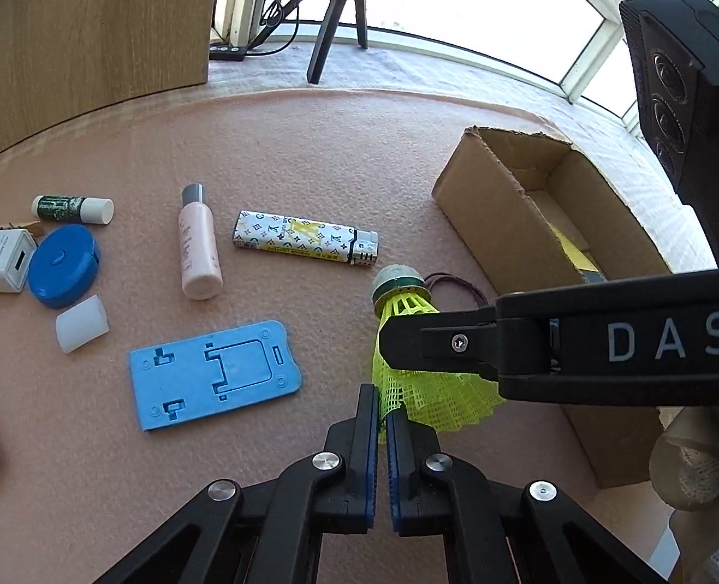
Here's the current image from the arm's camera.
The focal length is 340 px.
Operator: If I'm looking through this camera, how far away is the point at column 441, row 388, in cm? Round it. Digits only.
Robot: 11
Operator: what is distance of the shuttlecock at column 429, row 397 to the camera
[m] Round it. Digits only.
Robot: 0.11
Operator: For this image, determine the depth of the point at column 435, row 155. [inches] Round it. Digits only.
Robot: 11
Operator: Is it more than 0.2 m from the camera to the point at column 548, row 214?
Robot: yes
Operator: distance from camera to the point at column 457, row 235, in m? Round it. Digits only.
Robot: 0.23
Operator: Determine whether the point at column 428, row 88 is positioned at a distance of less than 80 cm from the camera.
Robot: yes
